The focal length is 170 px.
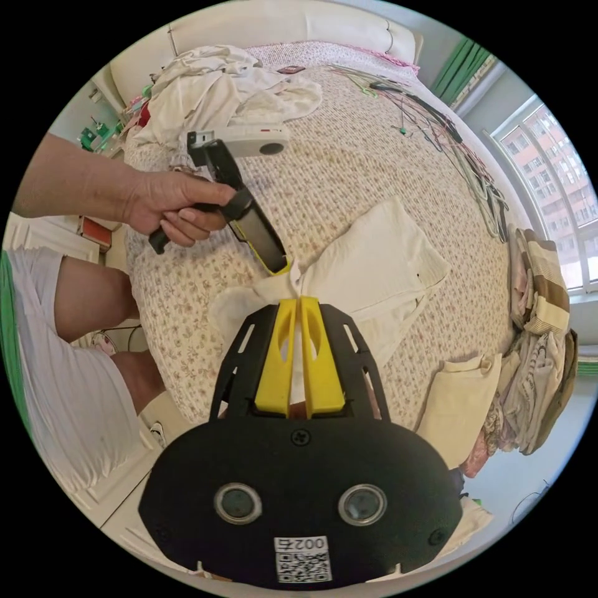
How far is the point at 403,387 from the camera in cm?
26.4

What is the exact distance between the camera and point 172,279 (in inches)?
9.86

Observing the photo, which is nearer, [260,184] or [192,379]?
[192,379]

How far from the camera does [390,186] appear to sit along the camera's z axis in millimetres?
306

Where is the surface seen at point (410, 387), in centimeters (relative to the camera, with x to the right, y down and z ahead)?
(20.6, 16.2, 26.5)

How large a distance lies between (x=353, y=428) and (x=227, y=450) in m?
0.041

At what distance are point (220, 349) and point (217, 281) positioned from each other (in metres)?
0.109

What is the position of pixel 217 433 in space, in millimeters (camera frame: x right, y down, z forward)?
(-27, 43, 43)

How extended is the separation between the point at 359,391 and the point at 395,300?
9.04 inches

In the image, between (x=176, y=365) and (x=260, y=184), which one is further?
(x=260, y=184)

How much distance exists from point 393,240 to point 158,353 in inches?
18.21

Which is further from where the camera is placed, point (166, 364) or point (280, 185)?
point (280, 185)

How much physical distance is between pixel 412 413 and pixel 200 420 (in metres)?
0.400

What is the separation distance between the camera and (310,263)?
274mm

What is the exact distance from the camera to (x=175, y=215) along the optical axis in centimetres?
13.5

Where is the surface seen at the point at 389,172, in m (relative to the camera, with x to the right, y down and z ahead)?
(0.203, -0.298, 0.306)

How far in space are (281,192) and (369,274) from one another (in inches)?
8.46

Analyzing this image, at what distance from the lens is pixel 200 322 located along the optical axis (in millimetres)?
254

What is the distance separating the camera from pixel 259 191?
0.278 m

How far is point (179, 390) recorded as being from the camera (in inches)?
9.36

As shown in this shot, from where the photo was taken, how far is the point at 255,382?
0.217 ft
